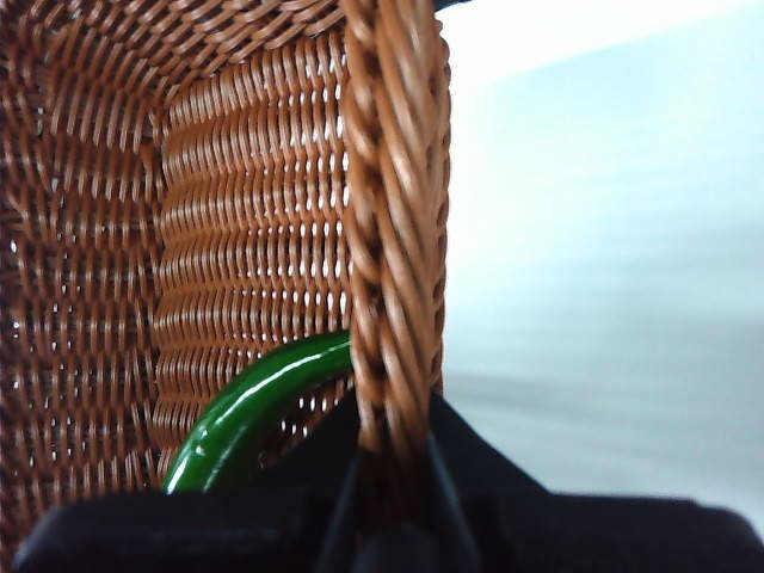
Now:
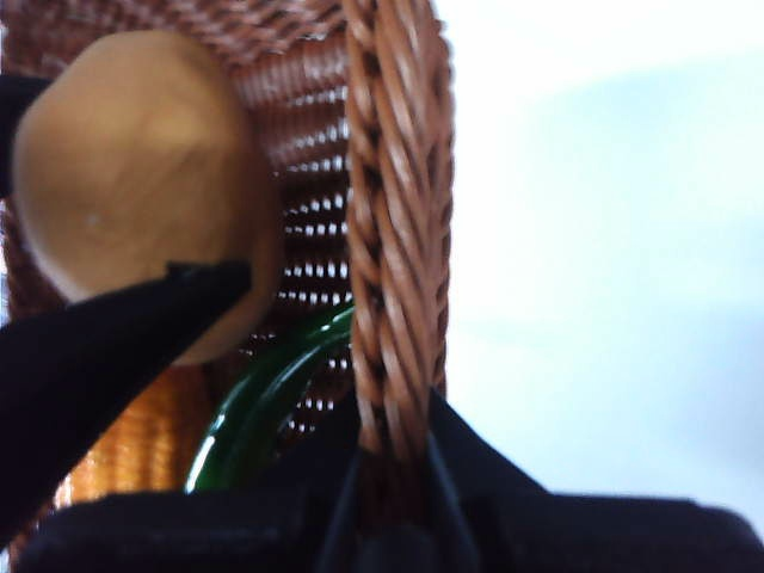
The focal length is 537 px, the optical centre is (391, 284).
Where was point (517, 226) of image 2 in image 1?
hidden
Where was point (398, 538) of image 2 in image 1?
on the gripper
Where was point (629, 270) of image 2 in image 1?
[535, 290]
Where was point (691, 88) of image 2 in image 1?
[575, 109]
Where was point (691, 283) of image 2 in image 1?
[591, 296]
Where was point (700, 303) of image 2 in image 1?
[601, 316]
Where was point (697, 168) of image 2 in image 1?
[586, 184]
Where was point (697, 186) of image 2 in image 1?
[588, 201]
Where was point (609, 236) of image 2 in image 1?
[514, 260]
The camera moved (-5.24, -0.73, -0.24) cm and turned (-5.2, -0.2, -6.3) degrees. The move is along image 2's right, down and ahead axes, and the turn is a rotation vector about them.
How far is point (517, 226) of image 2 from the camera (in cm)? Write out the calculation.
In image 1: hidden, so can't triangulate
Depth ≈ 36.4 cm
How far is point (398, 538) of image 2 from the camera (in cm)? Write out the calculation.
In image 1: it moves with the camera, so can't triangulate
Depth ≈ 7.7 cm
